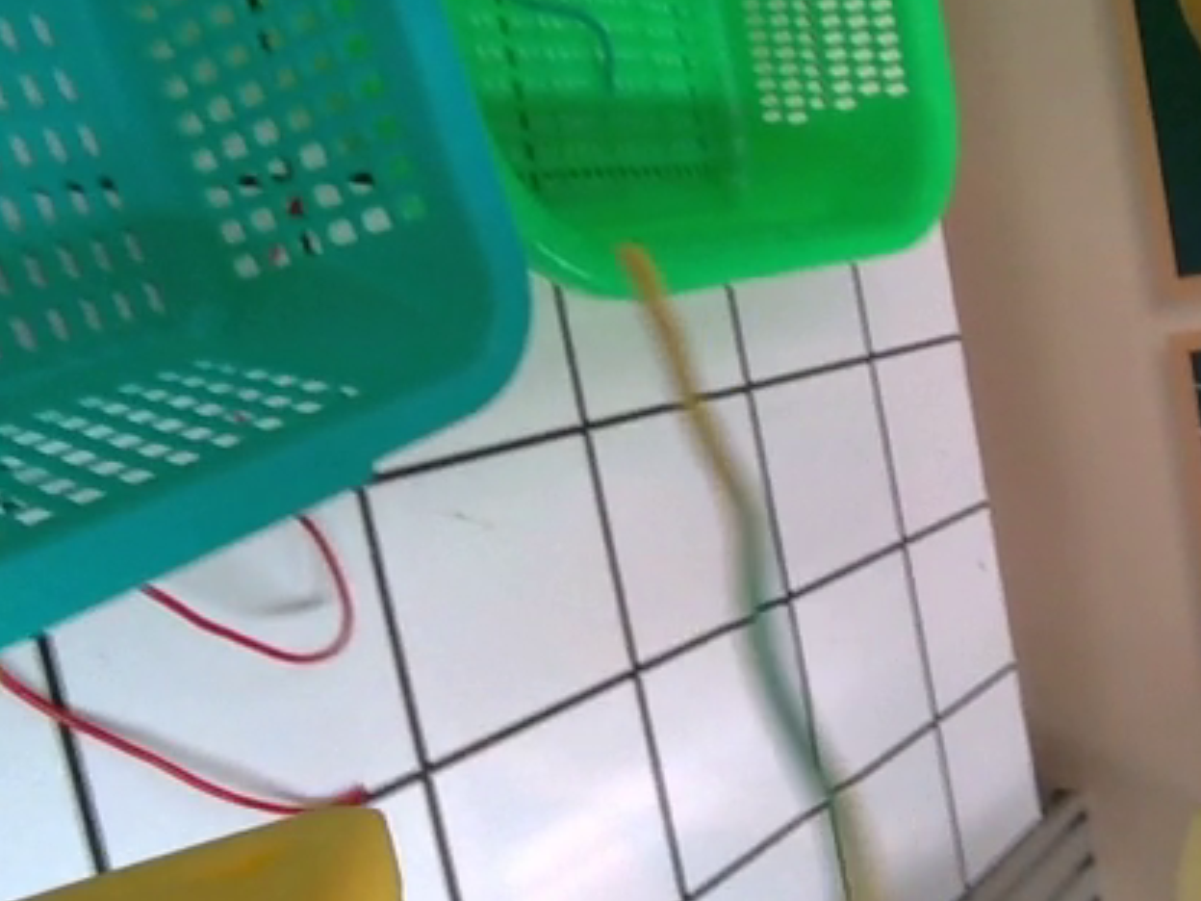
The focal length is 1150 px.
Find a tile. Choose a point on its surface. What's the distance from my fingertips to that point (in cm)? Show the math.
Where the fingertips would meet: pixel (788, 861), depth ≈ 9.4 cm
Tile: pixel (492, 541), depth ≈ 41.3 cm
Forward = object depth - fingertip depth = 41.3 - 9.4 = 31.9 cm
Right of the fingertips ≈ -10.2 cm
Down from the fingertips ≈ 0.0 cm
Straight-line distance = √(forward² + right² + down²) = √(31.9² + (-10.2)² + 0.0²) = 33.5 cm
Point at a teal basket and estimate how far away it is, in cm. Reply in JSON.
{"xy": [189, 249], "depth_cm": 33.1}
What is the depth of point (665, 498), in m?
0.480
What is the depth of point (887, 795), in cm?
58.2
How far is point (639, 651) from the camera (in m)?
0.462
